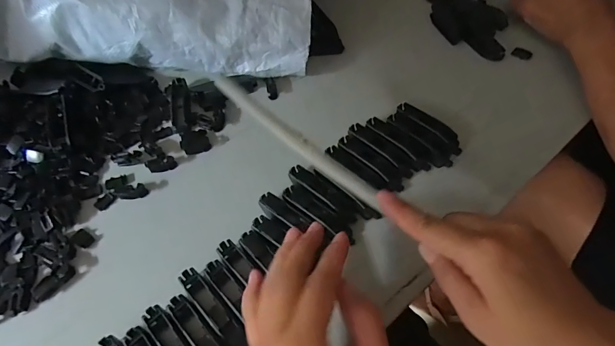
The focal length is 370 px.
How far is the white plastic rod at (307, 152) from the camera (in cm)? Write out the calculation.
Edge pixels: (211, 76), (378, 204)
Actual size ≈ 16.0 cm
Size in pixels = √((378 - 211)² + (204 - 76)²) = 210 px
Distance = focal length × actual size / size in pixels = 370 × 16.0 / 210 = 28.2 cm
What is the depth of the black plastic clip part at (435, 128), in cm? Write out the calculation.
Edge pixels: (401, 103), (461, 151)
Actual size ≈ 7.8 cm
Size in pixels = √((461 - 401)² + (151 - 103)²) = 77 px
Distance = focal length × actual size / size in pixels = 370 × 7.8 / 77 = 37.5 cm
